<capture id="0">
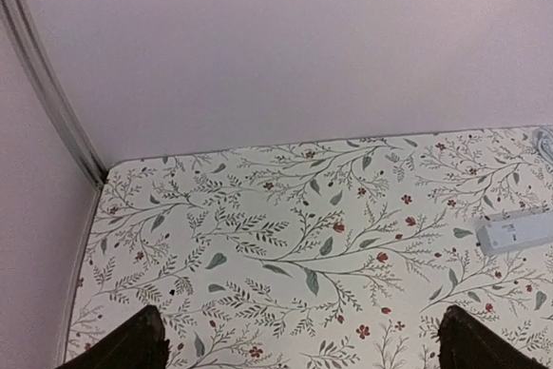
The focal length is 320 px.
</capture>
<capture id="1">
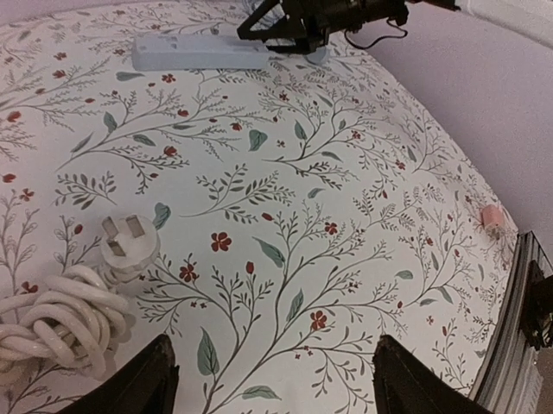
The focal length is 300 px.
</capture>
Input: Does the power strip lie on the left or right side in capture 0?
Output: Right
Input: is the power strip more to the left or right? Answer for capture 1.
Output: Left
